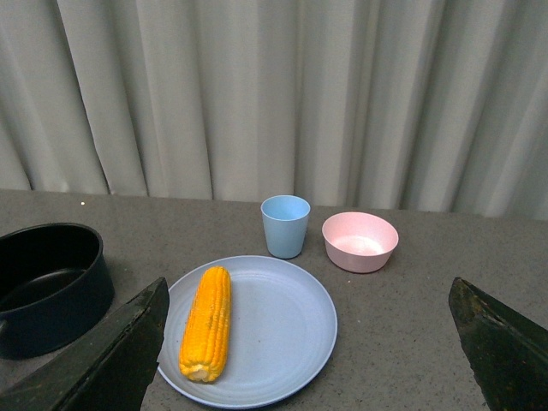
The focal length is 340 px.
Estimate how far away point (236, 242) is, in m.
0.601
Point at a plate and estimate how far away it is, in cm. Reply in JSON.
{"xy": [284, 316], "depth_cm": 44.8}
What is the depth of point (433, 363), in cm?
39.1
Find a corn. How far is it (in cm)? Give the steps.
Location: (204, 346)
Endpoints: (187, 319), (228, 328)
Apparent size = √((228 - 187)² + (328 - 319)²) = 42 px
True size ≈ 4.8 cm
Distance from the camera = focal length · true size / apparent size = 340 · 4.8 / 42 = 38.9 cm
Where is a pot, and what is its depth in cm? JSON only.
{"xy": [79, 290], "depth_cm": 39.9}
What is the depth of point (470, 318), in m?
0.090
